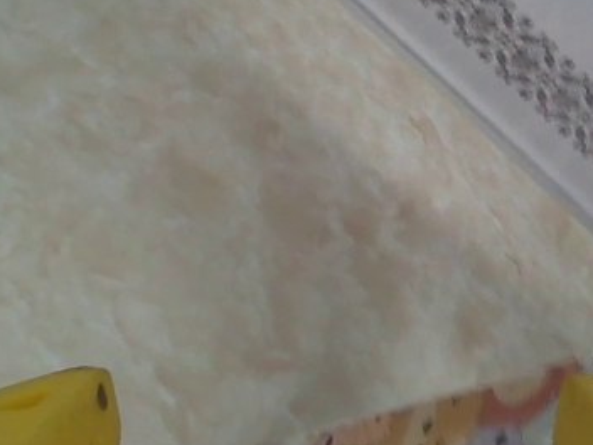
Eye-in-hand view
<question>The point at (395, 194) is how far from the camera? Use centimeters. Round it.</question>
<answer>59 centimeters.</answer>
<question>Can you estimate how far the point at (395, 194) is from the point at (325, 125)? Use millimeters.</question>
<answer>87 millimeters.</answer>
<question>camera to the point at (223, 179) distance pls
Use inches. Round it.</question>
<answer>20 inches.</answer>
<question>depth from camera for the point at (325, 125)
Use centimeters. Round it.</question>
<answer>57 centimeters.</answer>
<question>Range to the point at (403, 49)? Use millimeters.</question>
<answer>667 millimeters.</answer>
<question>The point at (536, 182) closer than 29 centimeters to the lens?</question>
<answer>No.</answer>
